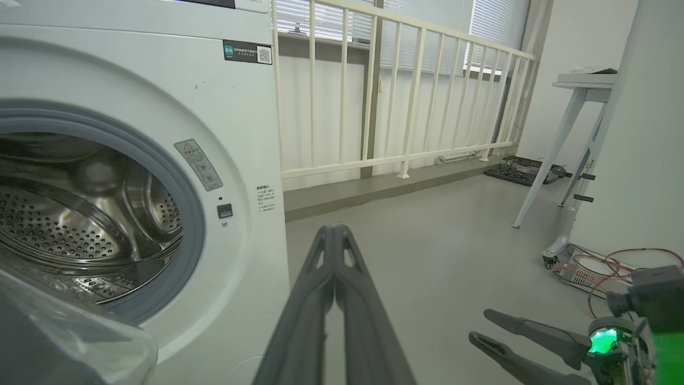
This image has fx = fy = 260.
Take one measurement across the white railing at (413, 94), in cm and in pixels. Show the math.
Physical span ~ 89.2 cm
Endpoints: (400, 176), (425, 21)
Span in the image = sqrt((425 - 400)**2 + (176 - 21)**2) = 157 px
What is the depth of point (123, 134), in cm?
30.2
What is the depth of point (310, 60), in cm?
118.5
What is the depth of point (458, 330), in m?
0.731
